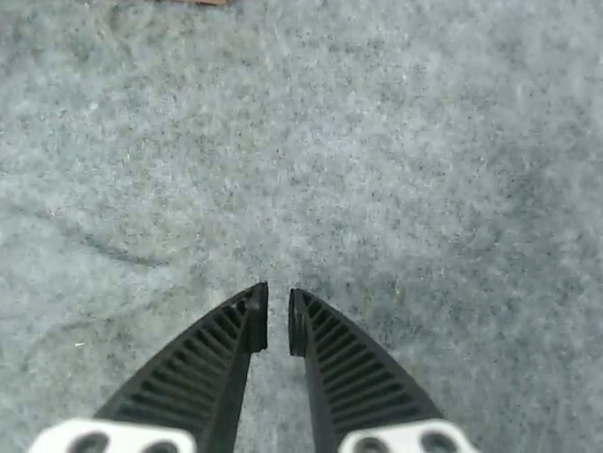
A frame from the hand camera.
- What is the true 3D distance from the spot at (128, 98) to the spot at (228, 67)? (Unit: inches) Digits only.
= 1.8
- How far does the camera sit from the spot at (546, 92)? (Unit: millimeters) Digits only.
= 197
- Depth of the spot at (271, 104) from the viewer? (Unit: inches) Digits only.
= 7.4
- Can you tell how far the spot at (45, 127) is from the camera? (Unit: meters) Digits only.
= 0.178
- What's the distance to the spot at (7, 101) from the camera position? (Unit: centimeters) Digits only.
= 18.5
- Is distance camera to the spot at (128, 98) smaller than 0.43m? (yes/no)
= Yes
